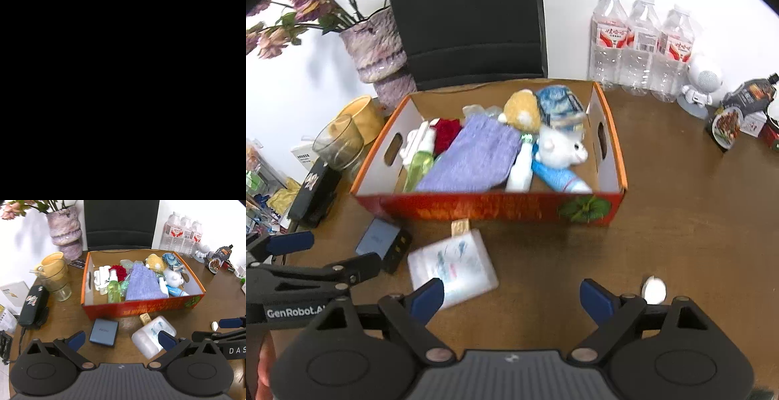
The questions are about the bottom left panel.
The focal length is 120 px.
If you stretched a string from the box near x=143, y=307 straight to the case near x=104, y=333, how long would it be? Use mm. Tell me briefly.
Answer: The distance of the box near x=143, y=307 from the case near x=104, y=333 is about 104 mm.
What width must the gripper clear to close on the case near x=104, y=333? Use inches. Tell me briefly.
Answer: To grasp the case near x=104, y=333, the gripper must open about 2.1 in.
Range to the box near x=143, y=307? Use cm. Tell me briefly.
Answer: The z-distance from the camera to the box near x=143, y=307 is 26.4 cm.
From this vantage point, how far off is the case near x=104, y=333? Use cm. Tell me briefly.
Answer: The camera is separated from the case near x=104, y=333 by 23.4 cm.
